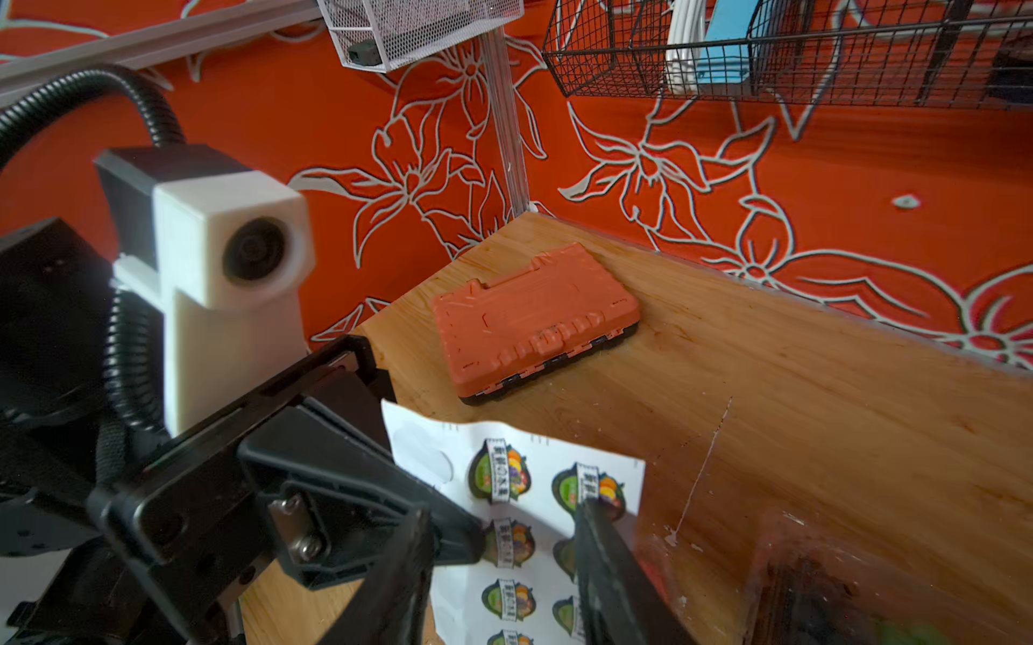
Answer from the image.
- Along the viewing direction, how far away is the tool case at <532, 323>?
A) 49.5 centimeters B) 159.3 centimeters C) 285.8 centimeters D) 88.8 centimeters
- A)
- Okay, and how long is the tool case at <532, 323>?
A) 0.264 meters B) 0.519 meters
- A)
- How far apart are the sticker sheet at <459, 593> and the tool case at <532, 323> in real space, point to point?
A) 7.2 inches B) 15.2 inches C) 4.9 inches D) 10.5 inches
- B)
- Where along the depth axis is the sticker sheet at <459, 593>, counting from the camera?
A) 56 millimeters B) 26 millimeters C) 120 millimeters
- C)
